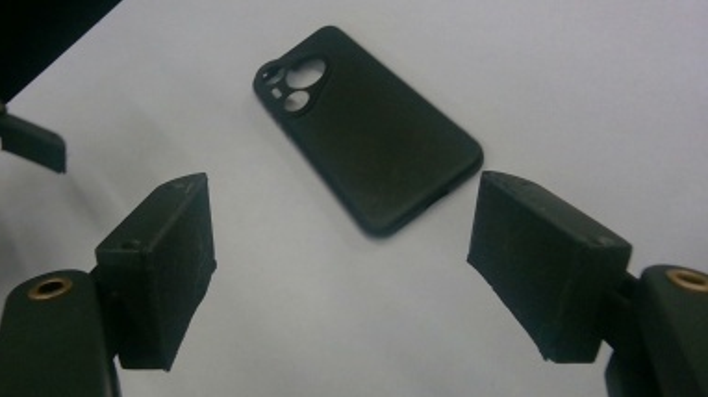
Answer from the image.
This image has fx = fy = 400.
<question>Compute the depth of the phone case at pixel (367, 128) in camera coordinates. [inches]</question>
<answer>9.5 inches</answer>
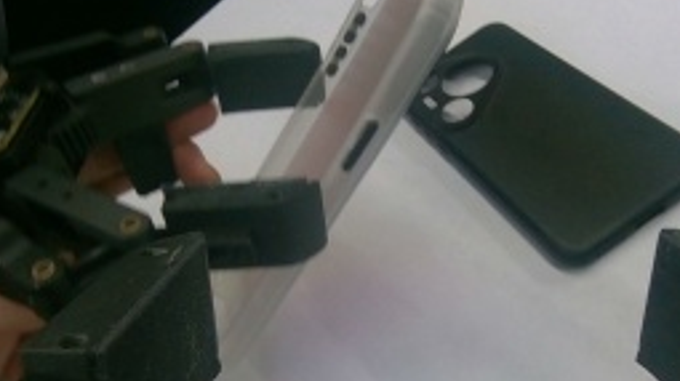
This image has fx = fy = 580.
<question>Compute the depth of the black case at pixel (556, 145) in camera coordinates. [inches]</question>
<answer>10.5 inches</answer>
